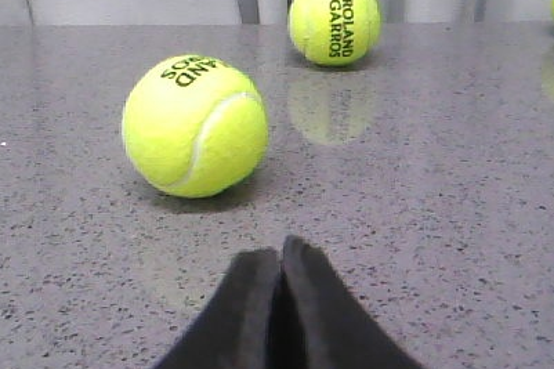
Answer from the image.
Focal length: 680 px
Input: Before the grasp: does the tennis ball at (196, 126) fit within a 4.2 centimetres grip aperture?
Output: No
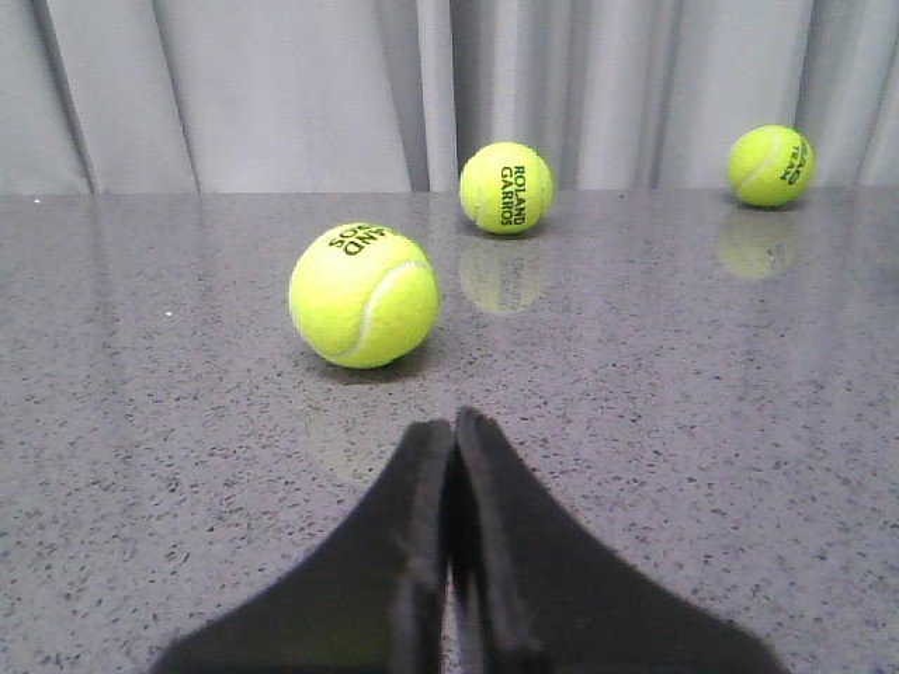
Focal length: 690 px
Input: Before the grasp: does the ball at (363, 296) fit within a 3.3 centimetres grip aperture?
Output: No
